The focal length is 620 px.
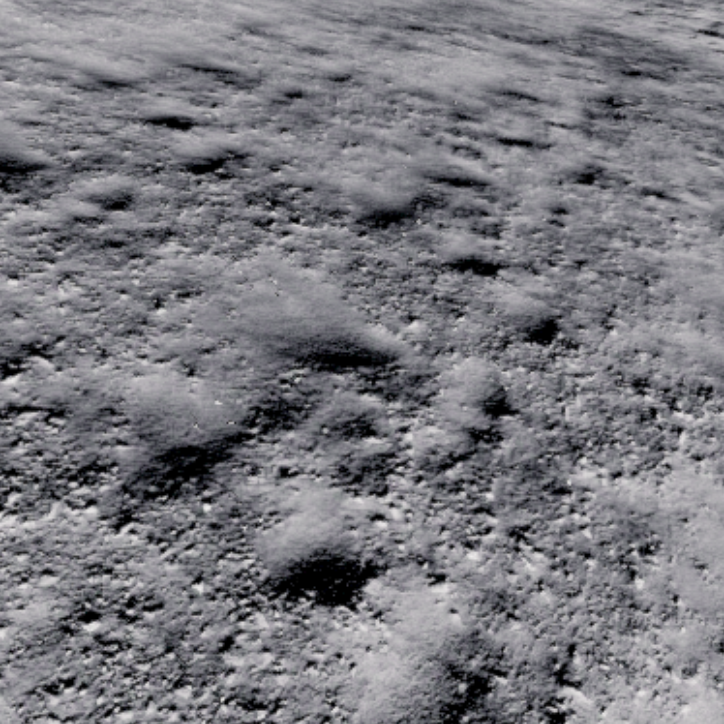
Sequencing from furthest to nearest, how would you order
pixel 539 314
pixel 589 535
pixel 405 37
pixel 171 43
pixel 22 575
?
pixel 405 37 → pixel 171 43 → pixel 539 314 → pixel 589 535 → pixel 22 575

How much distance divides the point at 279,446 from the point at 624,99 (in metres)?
11.7

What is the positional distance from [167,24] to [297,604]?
9.32m

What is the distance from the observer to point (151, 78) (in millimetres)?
7934

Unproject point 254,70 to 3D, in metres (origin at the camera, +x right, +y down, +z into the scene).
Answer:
(-1.68, -4.55, 9.05)

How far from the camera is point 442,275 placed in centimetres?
673

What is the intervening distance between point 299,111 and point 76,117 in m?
3.15

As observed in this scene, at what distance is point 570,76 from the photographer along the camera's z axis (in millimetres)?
12954

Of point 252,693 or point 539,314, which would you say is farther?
point 539,314

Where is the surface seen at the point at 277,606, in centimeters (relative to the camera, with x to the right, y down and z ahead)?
(-53, 143, 386)

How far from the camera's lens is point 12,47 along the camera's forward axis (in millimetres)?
7397

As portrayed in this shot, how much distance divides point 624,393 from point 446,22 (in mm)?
10824

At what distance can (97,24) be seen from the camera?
861 centimetres

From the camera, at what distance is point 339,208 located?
7064 mm

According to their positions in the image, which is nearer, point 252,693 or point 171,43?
point 252,693

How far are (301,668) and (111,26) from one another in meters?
9.26

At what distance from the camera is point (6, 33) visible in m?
7.60

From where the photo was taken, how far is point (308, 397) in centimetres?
500

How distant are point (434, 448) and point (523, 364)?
1.55 metres

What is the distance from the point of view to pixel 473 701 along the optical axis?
12.9ft

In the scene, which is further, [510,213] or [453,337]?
[510,213]

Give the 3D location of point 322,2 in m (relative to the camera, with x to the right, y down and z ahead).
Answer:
(-0.84, -7.59, 12.25)

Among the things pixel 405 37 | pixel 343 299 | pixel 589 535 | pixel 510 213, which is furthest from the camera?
pixel 405 37
